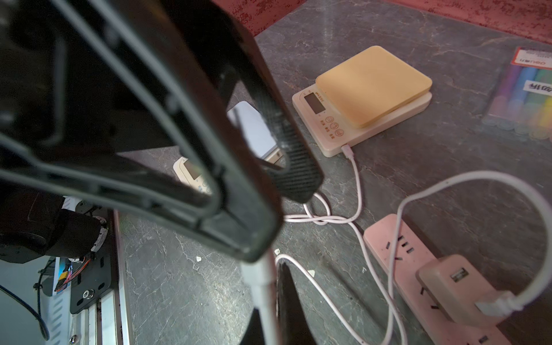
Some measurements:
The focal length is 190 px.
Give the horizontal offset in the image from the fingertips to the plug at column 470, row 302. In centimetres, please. right by 13.8
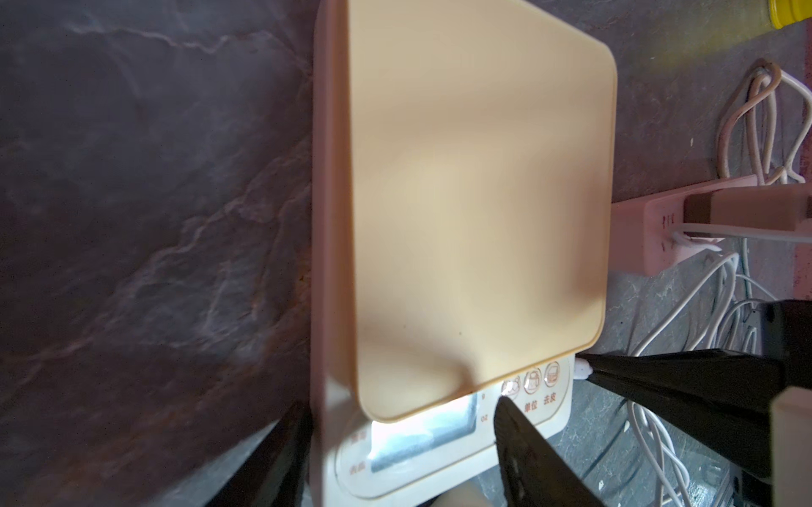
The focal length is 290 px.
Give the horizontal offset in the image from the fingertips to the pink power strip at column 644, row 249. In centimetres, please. right by 14.4
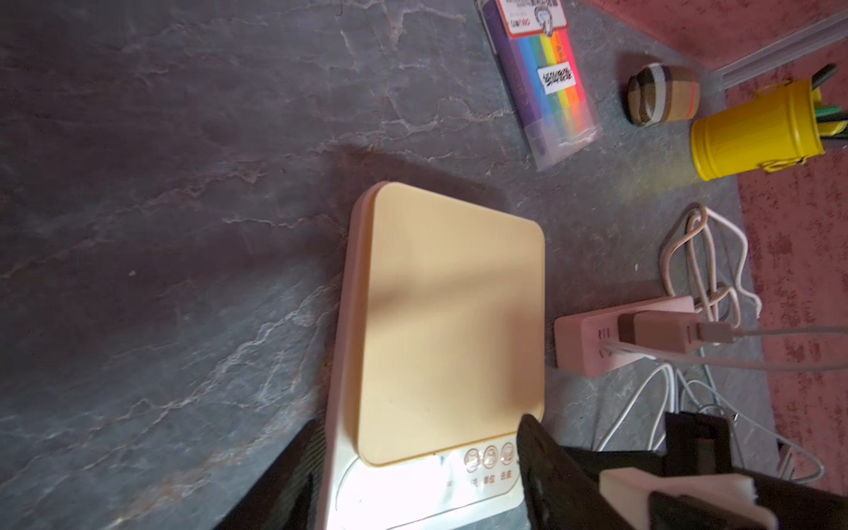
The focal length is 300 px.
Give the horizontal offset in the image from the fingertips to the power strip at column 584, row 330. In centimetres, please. right by 12.9
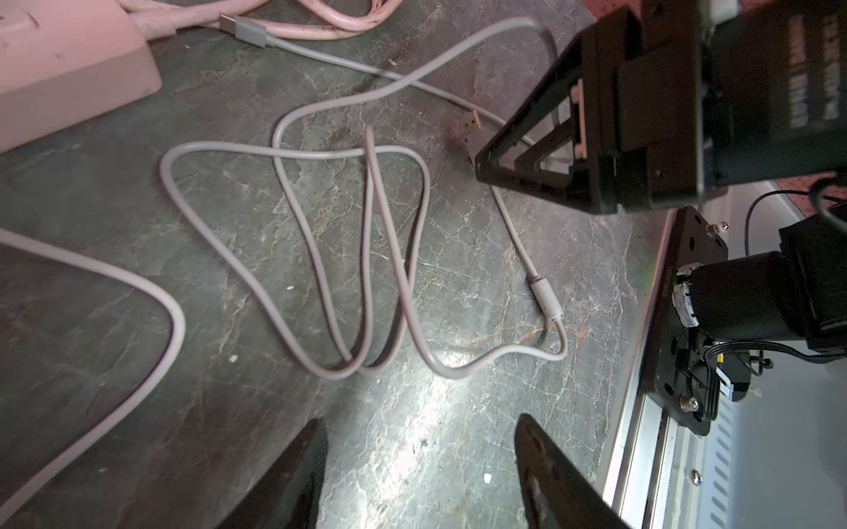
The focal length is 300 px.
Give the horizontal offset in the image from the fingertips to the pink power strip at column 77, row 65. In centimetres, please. left by 13.6
